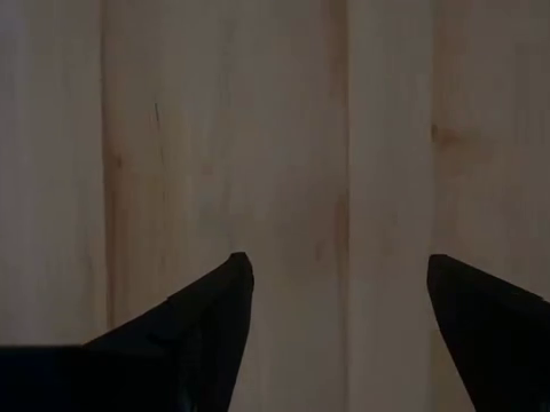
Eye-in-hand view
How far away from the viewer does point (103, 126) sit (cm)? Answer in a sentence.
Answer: The camera sees point (103, 126) at a depth of 21.4 cm.
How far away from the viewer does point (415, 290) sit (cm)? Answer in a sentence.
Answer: The camera sees point (415, 290) at a depth of 19.9 cm.
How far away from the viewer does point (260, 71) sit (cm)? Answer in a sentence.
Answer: The camera sees point (260, 71) at a depth of 20.4 cm.
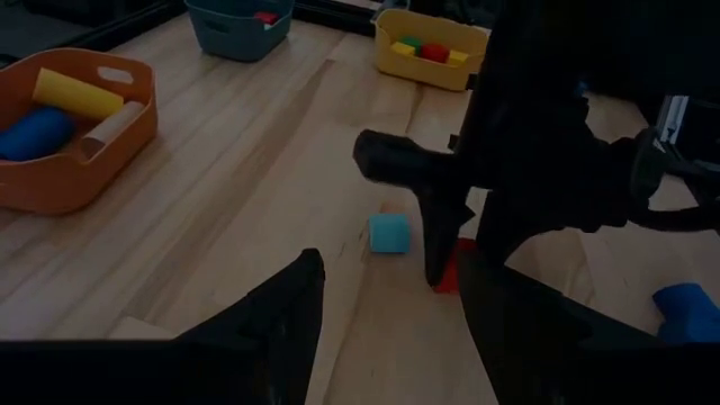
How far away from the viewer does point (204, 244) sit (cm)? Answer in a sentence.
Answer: The camera sees point (204, 244) at a depth of 27.0 cm.
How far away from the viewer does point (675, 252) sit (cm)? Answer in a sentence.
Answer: The camera sees point (675, 252) at a depth of 33.6 cm.
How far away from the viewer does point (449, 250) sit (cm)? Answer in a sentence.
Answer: The camera sees point (449, 250) at a depth of 24.0 cm.
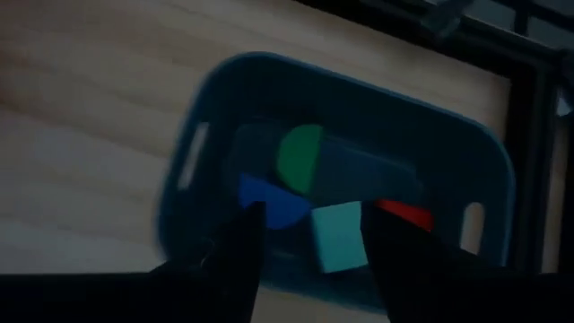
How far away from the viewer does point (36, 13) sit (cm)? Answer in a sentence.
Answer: The camera sees point (36, 13) at a depth of 17.7 cm.
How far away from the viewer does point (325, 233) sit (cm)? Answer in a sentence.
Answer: The camera sees point (325, 233) at a depth of 15.7 cm.
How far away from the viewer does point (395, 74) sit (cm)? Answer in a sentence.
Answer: The camera sees point (395, 74) at a depth of 20.6 cm.
